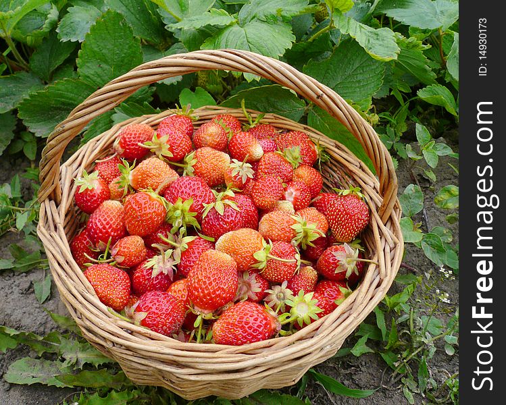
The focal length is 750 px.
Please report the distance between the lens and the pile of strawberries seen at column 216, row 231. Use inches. Depth: 20.1in.
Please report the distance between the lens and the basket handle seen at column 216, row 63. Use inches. Depth: 19.3in.
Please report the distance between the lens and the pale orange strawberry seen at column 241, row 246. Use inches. Depth: 19.2in.
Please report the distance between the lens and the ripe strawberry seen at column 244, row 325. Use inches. Depth: 17.9in.
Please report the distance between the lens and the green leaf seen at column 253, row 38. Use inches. Depth: 23.2in.
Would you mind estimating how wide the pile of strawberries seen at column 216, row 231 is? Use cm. About 19.4cm, judging by the image.
